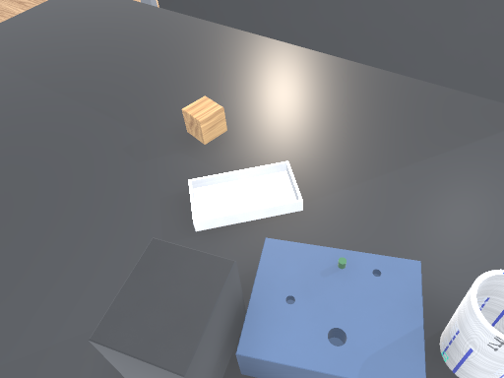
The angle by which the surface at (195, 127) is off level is 90°.
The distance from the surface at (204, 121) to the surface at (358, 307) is 276mm.
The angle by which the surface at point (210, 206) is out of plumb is 90°.
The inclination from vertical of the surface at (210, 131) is 0°.
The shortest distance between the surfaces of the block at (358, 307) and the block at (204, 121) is 185mm.
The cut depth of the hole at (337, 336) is 17mm.
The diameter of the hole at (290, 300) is 7mm.
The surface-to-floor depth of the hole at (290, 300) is 7mm.
